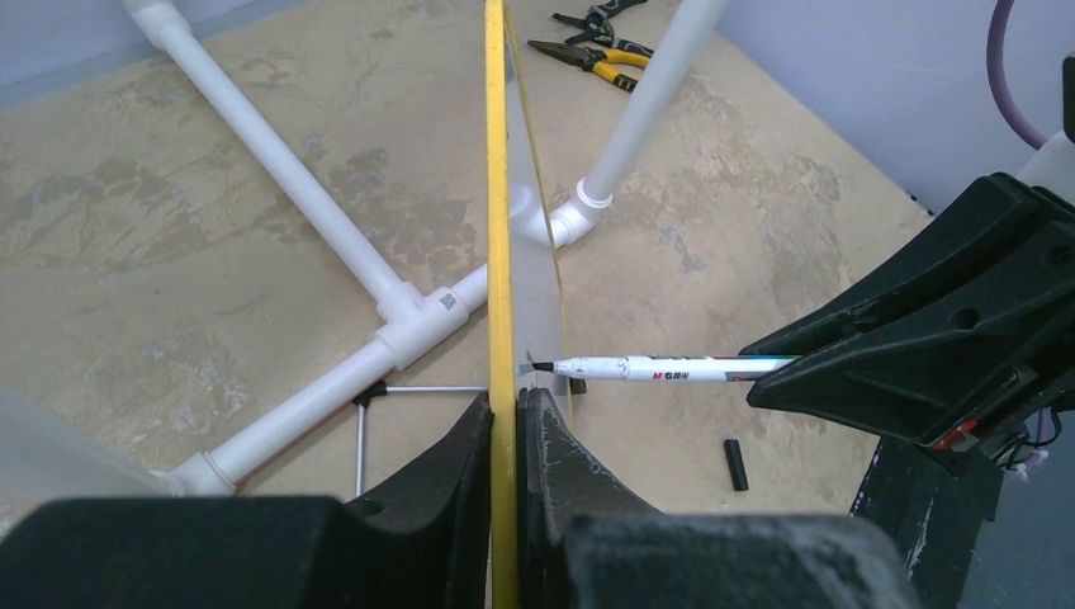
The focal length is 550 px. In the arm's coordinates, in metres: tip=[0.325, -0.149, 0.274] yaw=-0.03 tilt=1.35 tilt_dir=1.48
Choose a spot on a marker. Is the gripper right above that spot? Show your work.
Marker: at (637, 367)
Going straight down, the gripper lands at: (516, 398)
Error right in the picture ≈ 0.058 m
Error up in the picture ≈ 0.034 m
Picture right, in the arm's axes = (cos(yaw), sin(yaw)) = (cos(-0.03), sin(-0.03)) = (1.000, -0.030)
Picture up, in the arm's axes = (-sin(yaw), cos(yaw)) = (0.030, 1.000)
Move = error right · picture right + error up · picture up = 0.058 · (1.000, -0.030) + 0.034 · (0.030, 1.000) = (0.059, 0.032) m
Goal = tip + move = (0.325, -0.149) + (0.059, 0.032) = (0.384, -0.117) m
Length of the move = √(0.059² + 0.032²) = 0.067 m
Lined up (within 0.02 m)? 0.067 ≥ 0.02, so no
